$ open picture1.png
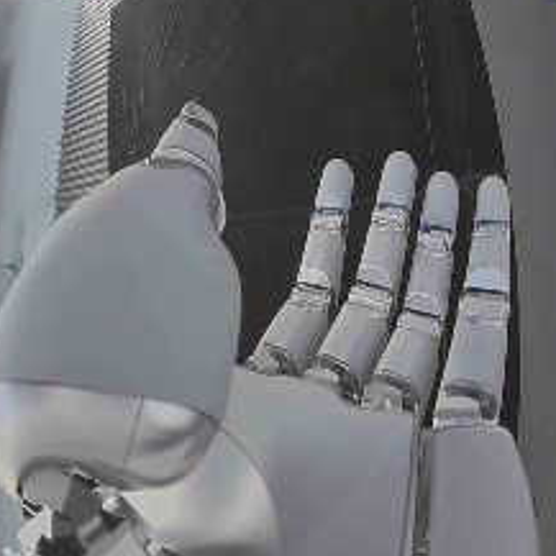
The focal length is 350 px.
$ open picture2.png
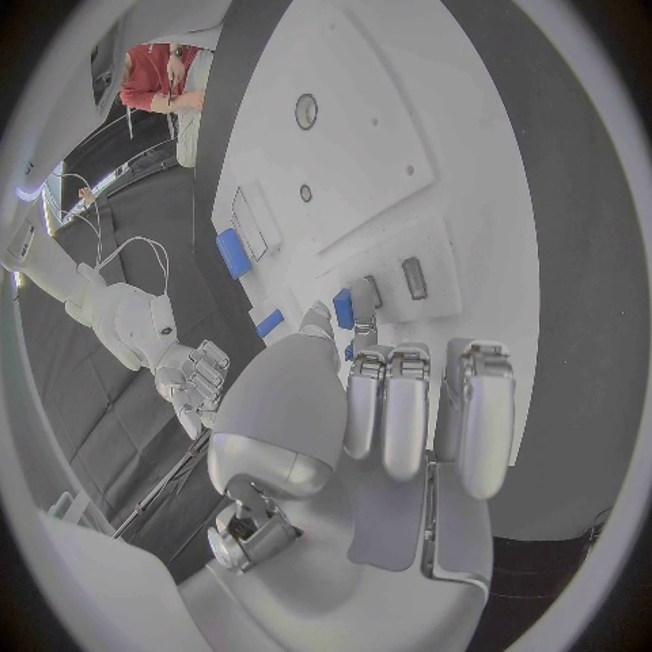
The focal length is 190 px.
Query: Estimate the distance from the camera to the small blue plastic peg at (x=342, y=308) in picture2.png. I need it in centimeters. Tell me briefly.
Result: Roughly 13.6 centimeters from the viewpoint.
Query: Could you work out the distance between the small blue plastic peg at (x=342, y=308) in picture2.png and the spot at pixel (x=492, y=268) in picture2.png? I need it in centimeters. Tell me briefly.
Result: Just about 10.2 centimeters.
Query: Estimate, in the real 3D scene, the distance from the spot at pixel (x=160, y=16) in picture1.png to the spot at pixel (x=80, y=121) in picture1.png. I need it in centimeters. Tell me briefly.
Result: Close to 65.4 centimeters.
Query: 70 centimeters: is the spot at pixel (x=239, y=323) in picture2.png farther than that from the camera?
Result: No.
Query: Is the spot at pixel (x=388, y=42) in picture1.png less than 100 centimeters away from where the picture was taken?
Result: Yes.
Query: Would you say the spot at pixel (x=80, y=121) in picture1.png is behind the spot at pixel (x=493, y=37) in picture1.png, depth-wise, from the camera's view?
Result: Yes.
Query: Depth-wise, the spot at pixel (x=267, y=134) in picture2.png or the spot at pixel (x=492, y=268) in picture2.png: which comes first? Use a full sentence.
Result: The spot at pixel (x=492, y=268) in picture2.png is closer to the camera.
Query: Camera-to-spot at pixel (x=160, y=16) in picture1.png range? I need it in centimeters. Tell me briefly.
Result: Depth: 104.6 centimeters.
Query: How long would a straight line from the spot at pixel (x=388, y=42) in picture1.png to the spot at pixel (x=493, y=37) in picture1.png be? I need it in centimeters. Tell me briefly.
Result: Approximately 39.2 centimeters.
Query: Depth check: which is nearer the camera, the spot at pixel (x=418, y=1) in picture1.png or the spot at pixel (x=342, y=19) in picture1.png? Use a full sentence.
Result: It looks like the spot at pixel (x=418, y=1) in picture1.png is nearer.
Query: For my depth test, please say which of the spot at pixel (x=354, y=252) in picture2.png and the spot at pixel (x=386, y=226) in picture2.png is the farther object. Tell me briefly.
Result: My answer is the spot at pixel (x=354, y=252) in picture2.png.
